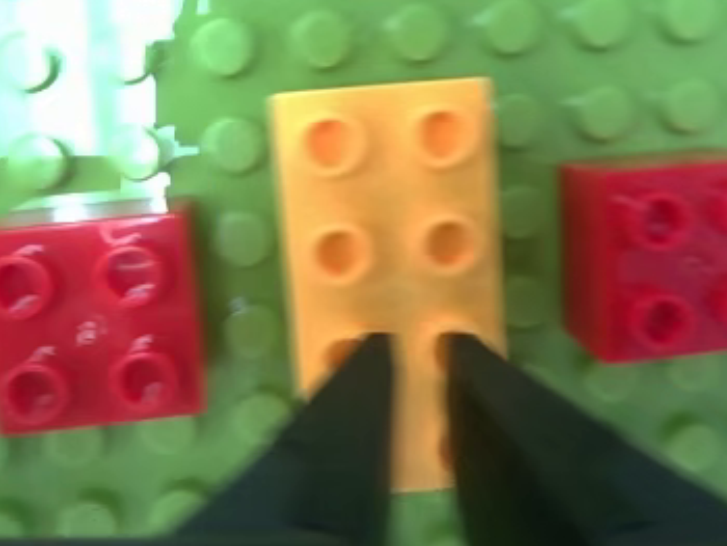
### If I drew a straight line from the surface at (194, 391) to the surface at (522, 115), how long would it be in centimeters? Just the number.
7.2

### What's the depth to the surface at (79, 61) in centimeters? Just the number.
13.3

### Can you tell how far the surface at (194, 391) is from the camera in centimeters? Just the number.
13.0

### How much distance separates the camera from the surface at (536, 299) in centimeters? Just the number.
15.1

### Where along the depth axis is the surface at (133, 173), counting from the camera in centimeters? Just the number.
13.7

